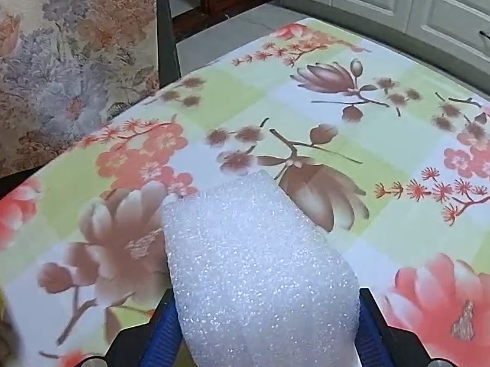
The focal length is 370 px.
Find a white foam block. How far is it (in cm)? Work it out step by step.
Location: (266, 296)
Edges: (181, 327), (349, 267)
Span in the image = sqrt((349 - 181)**2 + (327 - 267)**2) = 178 px
Real span ~ 5.2 cm
Distance = focal length * real span / span in the image = 370 * 5.2 / 178 = 10.8 cm
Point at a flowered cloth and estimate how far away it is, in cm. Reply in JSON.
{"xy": [487, 246], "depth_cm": 17.4}
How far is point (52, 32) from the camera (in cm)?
35.8
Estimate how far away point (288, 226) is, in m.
0.12
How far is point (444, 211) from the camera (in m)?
0.19
